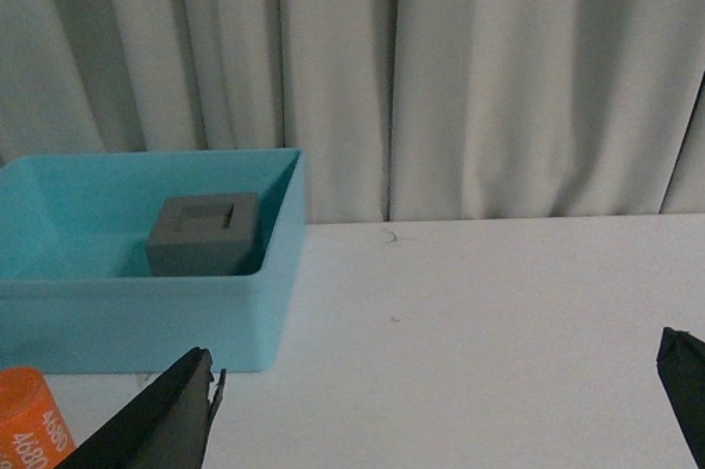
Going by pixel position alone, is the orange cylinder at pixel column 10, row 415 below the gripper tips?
Yes.

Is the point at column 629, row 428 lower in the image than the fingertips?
Yes.

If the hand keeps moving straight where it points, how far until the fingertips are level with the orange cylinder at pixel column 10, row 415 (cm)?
15.2 centimetres.

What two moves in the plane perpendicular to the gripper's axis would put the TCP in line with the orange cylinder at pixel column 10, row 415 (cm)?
22.3 centimetres to the left; 19.3 centimetres down.

